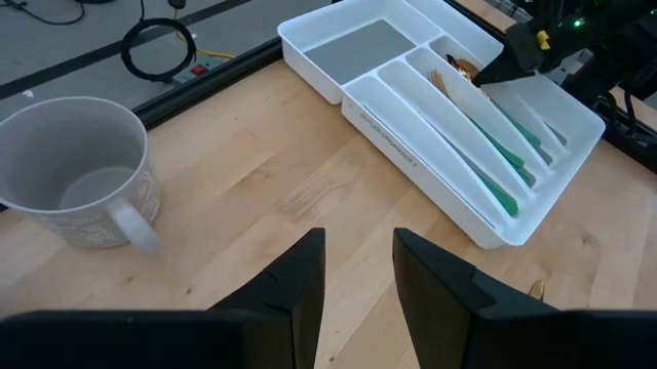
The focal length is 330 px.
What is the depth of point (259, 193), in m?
0.35
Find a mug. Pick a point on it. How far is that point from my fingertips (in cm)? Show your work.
Where the fingertips would meet: at (362, 245), depth ~ 11.0 cm
Mug: at (78, 180), depth ~ 30.7 cm
Forward = object depth - fingertip depth = 30.7 - 11.0 = 19.7 cm
Right of the fingertips ~ -24.6 cm
Down from the fingertips ~ -2.6 cm
Distance = sqrt(forward**2 + right**2 + down**2) = sqrt(19.7**2 + (-24.6)**2 + (-2.6)**2) = 31.6 cm
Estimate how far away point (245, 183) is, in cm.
35.6
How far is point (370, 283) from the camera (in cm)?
33.0
